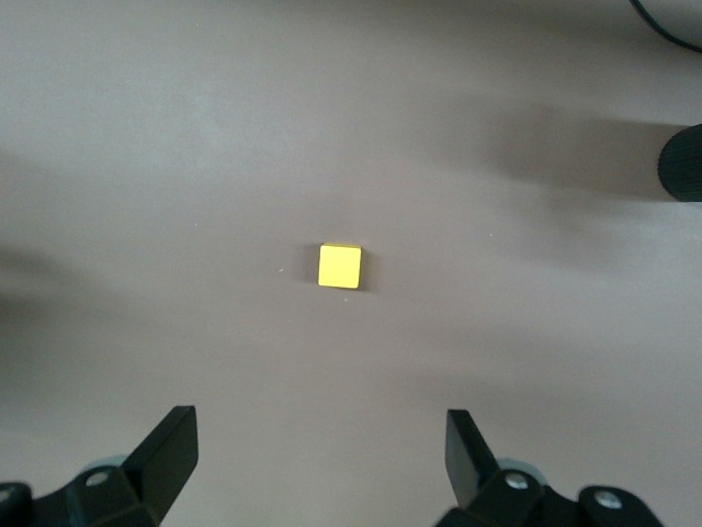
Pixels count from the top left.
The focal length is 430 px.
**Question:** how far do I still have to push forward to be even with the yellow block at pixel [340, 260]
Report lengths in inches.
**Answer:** 14.4in

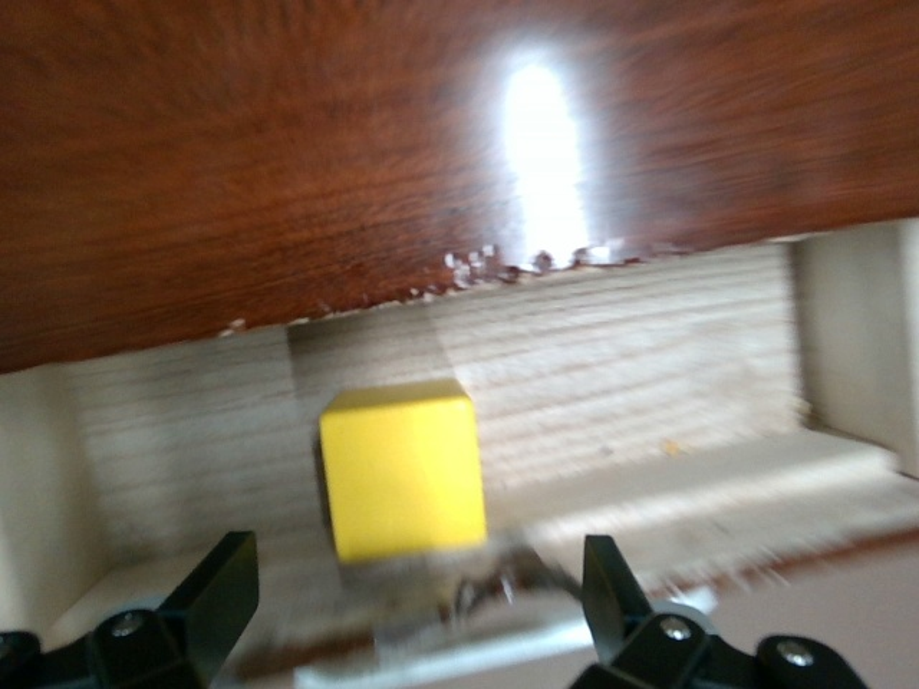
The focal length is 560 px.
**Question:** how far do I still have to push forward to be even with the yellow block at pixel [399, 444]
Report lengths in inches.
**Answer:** 0.7in

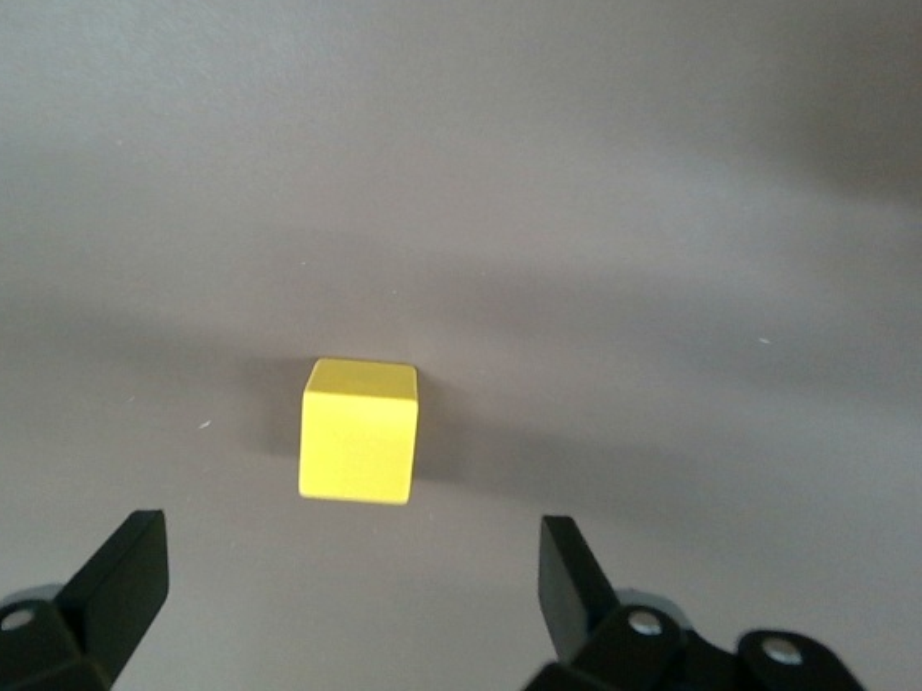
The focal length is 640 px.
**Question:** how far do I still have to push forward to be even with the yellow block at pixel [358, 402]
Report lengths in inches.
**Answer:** 4.4in

